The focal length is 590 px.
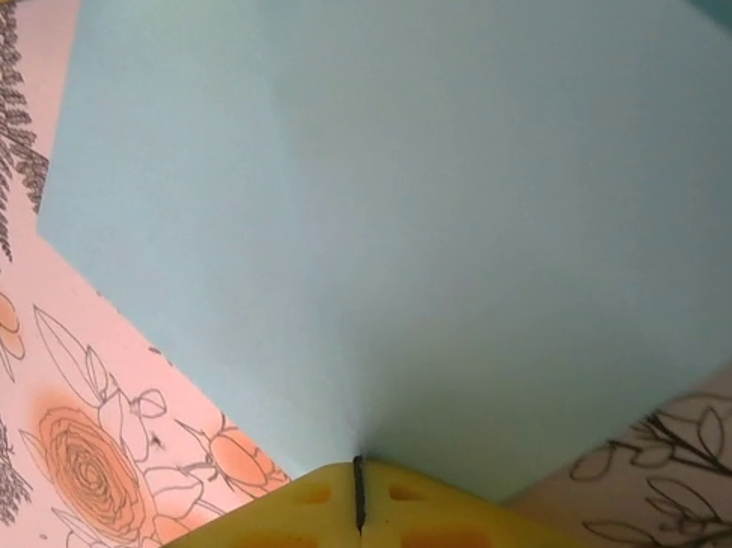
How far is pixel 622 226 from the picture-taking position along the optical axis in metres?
0.062

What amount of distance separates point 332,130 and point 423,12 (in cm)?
1.8

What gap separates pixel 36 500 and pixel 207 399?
9.3 centimetres

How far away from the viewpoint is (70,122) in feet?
0.325

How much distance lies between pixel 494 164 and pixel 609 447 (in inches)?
1.45

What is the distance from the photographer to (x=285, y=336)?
3.60 inches

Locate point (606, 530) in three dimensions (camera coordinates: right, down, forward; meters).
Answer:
(0.031, 0.033, 0.076)

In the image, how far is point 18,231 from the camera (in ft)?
0.390

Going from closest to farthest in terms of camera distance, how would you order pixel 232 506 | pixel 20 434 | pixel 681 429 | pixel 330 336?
1. pixel 681 429
2. pixel 330 336
3. pixel 232 506
4. pixel 20 434

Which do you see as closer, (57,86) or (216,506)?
(57,86)

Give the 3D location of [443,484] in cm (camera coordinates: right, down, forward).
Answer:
(1.1, 3.1, 8.6)

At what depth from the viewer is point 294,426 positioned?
98 mm

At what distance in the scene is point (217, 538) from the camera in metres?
0.068

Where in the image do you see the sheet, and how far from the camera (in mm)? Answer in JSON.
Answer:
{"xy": [440, 179], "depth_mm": 70}

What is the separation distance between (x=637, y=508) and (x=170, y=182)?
0.080 meters

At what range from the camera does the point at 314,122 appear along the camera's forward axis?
2.98 inches

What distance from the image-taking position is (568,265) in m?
0.066

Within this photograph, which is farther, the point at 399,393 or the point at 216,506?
the point at 216,506
